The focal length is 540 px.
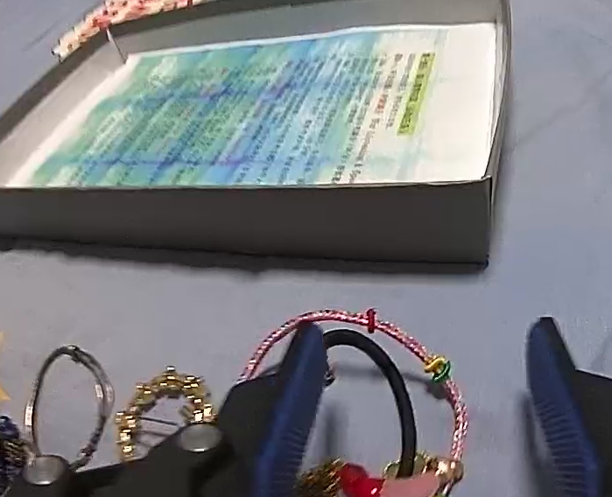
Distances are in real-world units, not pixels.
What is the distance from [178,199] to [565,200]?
140 millimetres

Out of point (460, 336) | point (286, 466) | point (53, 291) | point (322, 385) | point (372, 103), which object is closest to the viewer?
point (286, 466)

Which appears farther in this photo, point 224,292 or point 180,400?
point 224,292

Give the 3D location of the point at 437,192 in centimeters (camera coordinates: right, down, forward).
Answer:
(3.8, -1.6, 15.2)

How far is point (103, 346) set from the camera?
0.633 feet

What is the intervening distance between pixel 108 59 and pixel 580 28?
0.333 metres

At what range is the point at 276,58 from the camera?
32.0 centimetres

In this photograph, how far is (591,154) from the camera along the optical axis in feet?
0.631

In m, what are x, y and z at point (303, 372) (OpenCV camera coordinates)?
(-0.001, 0.024, 0.105)

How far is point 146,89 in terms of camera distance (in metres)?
0.340

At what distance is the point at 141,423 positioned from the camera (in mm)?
164

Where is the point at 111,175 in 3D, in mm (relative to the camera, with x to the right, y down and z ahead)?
(-106, -37, 277)

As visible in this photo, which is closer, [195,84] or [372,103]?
[372,103]

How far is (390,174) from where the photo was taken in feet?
0.705

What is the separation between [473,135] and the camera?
215 mm

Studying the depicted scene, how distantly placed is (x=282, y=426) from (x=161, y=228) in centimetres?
13.1

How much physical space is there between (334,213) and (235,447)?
0.325 feet

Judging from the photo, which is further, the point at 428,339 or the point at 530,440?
the point at 428,339

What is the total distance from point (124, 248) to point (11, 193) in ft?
0.212

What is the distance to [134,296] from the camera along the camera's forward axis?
0.675 feet

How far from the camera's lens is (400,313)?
16.7cm

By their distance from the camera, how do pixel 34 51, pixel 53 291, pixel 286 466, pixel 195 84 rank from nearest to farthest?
1. pixel 286 466
2. pixel 53 291
3. pixel 195 84
4. pixel 34 51

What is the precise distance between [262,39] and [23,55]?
0.975 ft
